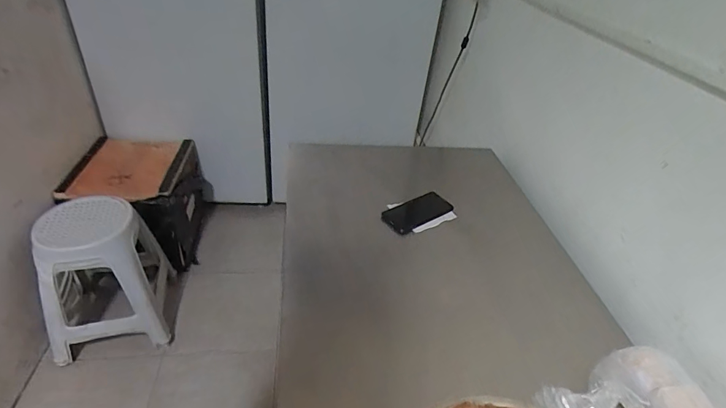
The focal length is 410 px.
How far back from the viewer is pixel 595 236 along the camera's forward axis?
0.856 metres

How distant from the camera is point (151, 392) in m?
1.435

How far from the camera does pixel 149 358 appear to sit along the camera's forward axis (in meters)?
1.484

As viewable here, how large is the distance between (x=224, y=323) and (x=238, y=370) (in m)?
0.371

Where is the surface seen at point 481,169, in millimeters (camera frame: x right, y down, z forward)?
(304, -89, 1064)

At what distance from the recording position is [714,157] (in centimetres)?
69.2

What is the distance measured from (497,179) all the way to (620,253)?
0.318 m

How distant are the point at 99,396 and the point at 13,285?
1.565ft

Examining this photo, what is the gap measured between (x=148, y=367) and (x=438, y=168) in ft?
4.019

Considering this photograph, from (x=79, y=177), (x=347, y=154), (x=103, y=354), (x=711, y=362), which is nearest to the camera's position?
(x=711, y=362)

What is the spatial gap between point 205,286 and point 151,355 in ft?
1.104

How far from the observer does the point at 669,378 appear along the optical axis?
1.869 ft

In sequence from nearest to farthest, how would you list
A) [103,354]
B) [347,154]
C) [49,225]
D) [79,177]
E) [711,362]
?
[711,362] → [347,154] → [49,225] → [103,354] → [79,177]

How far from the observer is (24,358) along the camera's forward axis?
4.543 ft

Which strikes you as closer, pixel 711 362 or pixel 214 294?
pixel 711 362

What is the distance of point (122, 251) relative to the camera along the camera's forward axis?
1.331 metres

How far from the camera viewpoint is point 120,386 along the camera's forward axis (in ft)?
4.739

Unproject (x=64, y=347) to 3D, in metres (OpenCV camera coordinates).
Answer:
(-1.007, 0.484, 1.392)

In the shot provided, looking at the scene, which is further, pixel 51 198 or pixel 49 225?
pixel 51 198

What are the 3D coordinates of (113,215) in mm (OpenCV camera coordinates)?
(-833, 40, 1377)

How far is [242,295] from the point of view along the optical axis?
1781mm

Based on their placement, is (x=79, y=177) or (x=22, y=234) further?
(x=79, y=177)

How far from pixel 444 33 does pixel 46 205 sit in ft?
5.002
